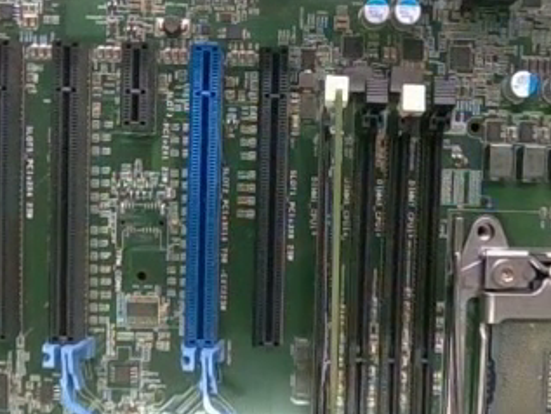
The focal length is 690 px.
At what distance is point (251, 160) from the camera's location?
0.214m

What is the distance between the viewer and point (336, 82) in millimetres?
195

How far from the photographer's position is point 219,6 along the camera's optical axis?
21.4 cm

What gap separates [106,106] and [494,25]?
0.402 feet

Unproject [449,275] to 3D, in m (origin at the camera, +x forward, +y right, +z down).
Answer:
(0.212, 0.054, 0.022)

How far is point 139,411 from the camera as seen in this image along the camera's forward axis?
213 mm

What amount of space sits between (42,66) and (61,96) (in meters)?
0.015

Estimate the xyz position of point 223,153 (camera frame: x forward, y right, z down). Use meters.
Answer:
(0.214, -0.016, -0.016)

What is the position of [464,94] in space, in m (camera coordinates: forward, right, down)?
(0.213, 0.059, -0.035)

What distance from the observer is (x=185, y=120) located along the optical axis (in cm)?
21.4

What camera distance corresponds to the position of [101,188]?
0.703ft

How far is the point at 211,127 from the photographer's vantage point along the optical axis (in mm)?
206

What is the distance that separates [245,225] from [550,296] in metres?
0.096

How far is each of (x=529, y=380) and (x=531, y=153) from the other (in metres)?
0.071

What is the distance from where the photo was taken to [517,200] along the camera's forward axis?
0.212 meters

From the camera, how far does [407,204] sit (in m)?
0.211

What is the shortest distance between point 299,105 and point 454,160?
0.168ft

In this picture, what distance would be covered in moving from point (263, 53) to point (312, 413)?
0.112 meters
